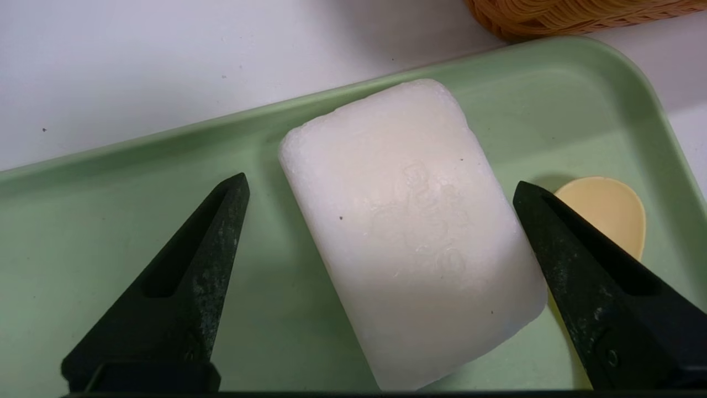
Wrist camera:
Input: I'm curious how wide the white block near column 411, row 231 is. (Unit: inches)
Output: 2.3
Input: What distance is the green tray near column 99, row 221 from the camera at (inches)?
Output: 4.8
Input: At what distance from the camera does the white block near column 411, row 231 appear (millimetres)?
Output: 101
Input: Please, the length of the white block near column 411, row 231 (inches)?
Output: 3.2
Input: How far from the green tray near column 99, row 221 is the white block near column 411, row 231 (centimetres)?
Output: 10.6
